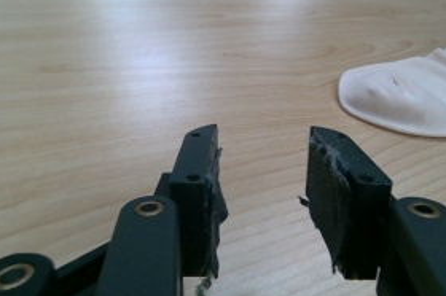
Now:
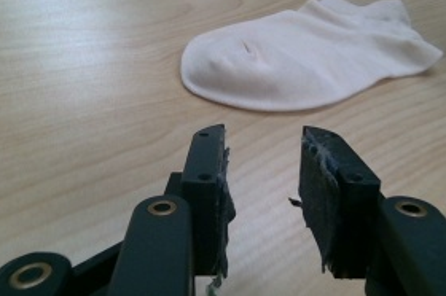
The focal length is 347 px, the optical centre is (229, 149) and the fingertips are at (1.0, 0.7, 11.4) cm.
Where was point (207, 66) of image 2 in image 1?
[366, 92]
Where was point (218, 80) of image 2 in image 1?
[374, 104]
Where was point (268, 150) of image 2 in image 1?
[412, 166]
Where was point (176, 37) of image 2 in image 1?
[326, 70]
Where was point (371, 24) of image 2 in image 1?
out of view
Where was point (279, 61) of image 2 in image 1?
[423, 95]
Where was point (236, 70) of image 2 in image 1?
[390, 98]
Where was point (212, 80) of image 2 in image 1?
[369, 104]
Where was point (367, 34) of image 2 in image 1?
out of view
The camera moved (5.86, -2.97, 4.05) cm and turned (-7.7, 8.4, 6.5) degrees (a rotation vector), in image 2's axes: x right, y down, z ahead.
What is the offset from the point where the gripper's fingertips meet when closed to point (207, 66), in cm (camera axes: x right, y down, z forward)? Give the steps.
In image 1: (366, 92)
Lens distortion: small
Corrected for the turn = (366, 92) rotated by (7.7, -8.4, -6.5) degrees = (304, 34)
Shift in x = 304 - 207 = 97 px
Pixels from centre = 304 - 229 = 75 px
Depth = (focal length * move right - pixels from centre * move ahead) / shift = (347 * 5.86 - 75 * 4.05) / 97 = (2033.42 - 303.75) / 97 = 1729.67 / 97 = 17.8 cm
Right of the camera = (x - centre x) * depth / focal length = (207 - 229) * 17.8 / 347 = -1.1 cm
Down from the camera = (y - centre y) * depth / focal length = (66 - 149) * 17.8 / 347 = -4.3 cm
From the fingertips = (right, down, depth) - fingertips = (-1.1, -4.3, 17.8) - (1.0, 0.7, 11.4) = (-2.1, -5.0, 6.4) cm
Between the fingers? no
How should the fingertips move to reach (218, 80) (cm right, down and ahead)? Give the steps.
In image 1: (374, 104)
Lens distortion: small
Corrected for the turn = (374, 104) rotated by (7.7, -8.4, -6.5) degrees = (312, 46)
Shift in x = 312 - 218 = 94 px
Pixels from centre = 312 - 229 = 83 px
Depth = (focal length * move right - pixels from centre * move ahead) / shift = (347 * 5.86 - 83 * 4.05) / 94 = (2033.42 - 336.15) / 94 = 1697.27 / 94 = 18.1 cm
Right of the camera = (x - centre x) * depth / focal length = (218 - 229) * 18.1 / 347 = -0.6 cm
Down from the camera = (y - centre y) * depth / focal length = (80 - 149) * 18.1 / 347 = -3.6 cm
From the fingertips = (right, down, depth) - fingertips = (-0.6, -3.6, 18.1) - (1.0, 0.7, 11.4) = (-1.6, -4.3, 6.7) cm
Between the fingers? no
